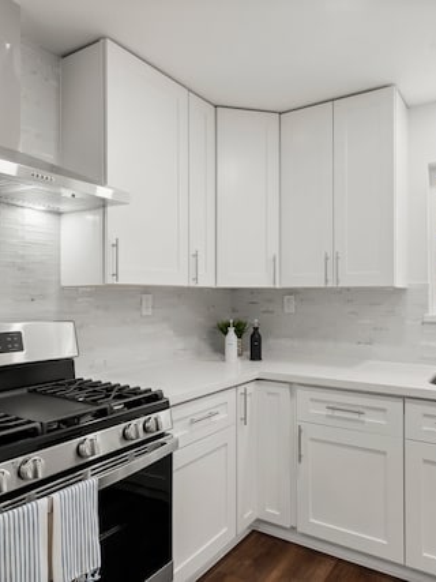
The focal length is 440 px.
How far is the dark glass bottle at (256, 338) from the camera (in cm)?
279.9
